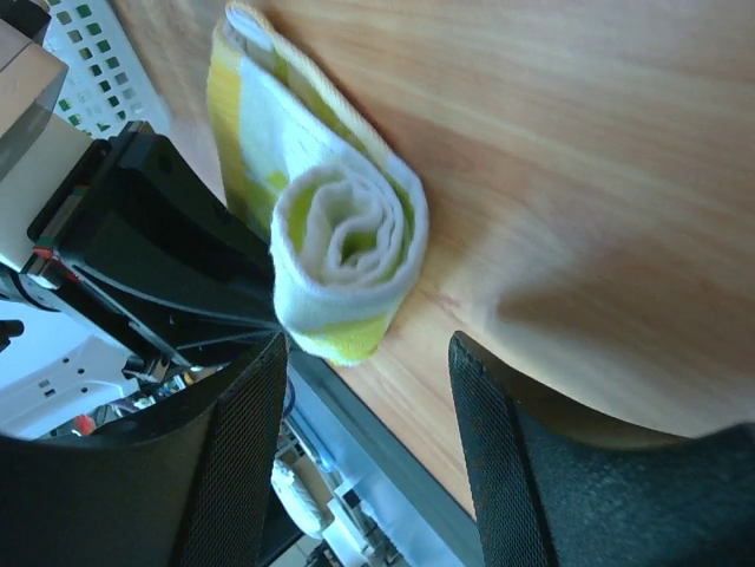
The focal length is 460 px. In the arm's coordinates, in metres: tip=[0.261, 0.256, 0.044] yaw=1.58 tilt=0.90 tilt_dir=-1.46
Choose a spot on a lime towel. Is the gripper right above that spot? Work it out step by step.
Lime towel: pixel (313, 177)
Where the gripper would land: (441, 291)
Error right in the image ~ -0.042 m
Error up in the image ~ 0.035 m
Image right, in the arm's axes = (cos(yaw), sin(yaw)) = (cos(1.58), sin(1.58)) = (-0.009, 1.000)
Image up, in the arm's axes = (-sin(yaw), cos(yaw)) = (-1.000, -0.009)
Move = error right * image right + error up * image up = -0.042 * (-0.009, 1.000) + 0.035 * (-1.000, -0.009) = (-0.035, -0.042) m
New position = tip + move = (0.261, 0.256) + (-0.035, -0.042) = (0.226, 0.214) m
Distance to move = sqrt((-0.035)**2 + (-0.042)**2) = 0.055 m
Lined up (within 0.02 m)? 0.055 >= 0.02, so no
